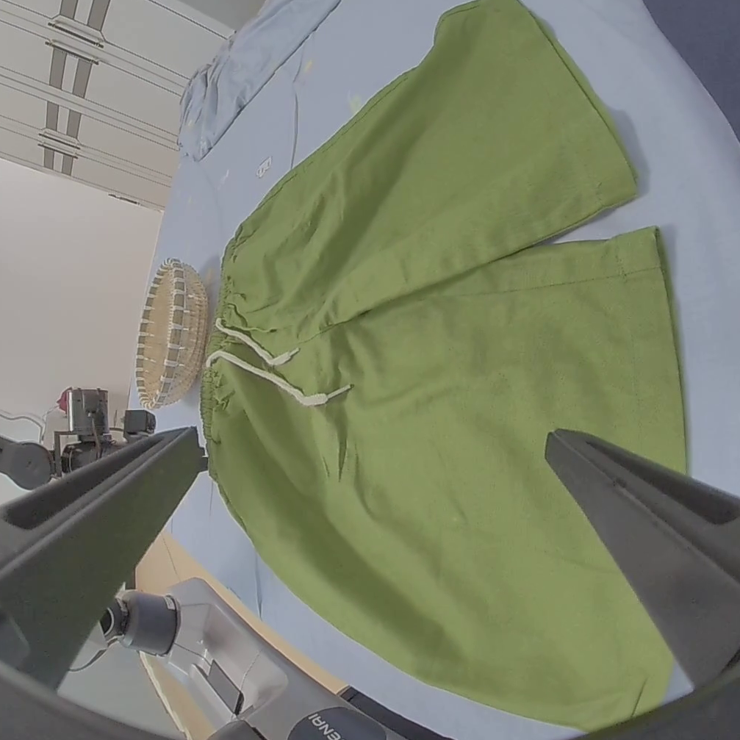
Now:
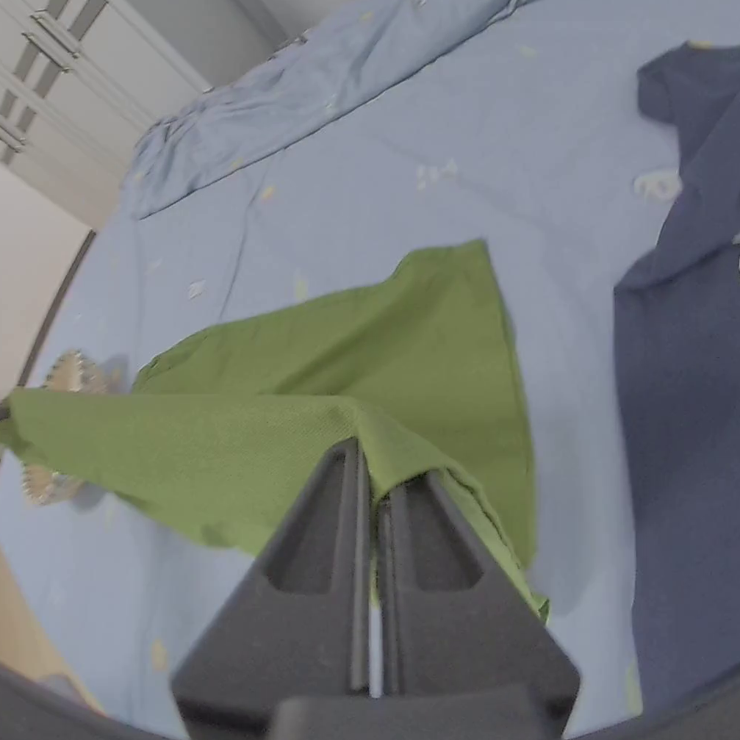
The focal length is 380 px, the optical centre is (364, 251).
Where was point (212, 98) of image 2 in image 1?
[238, 32]
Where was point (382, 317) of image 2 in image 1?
[429, 70]
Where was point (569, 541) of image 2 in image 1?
[668, 160]
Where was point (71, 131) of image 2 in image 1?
[119, 120]
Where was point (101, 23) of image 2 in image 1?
[115, 5]
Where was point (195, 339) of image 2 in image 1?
[270, 196]
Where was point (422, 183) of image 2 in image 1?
out of view
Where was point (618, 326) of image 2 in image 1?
out of view
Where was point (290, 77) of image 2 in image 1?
out of view
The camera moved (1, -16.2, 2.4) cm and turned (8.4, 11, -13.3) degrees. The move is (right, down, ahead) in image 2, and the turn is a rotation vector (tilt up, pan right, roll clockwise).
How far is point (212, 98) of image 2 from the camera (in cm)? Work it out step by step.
In image 1: (238, 32)
Lens distortion: too large to triangulate
Depth by eye ≈ 103.4 cm
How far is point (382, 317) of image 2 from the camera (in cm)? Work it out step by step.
In image 1: (429, 70)
Lens distortion: too large to triangulate
Depth by eye ≈ 32.8 cm
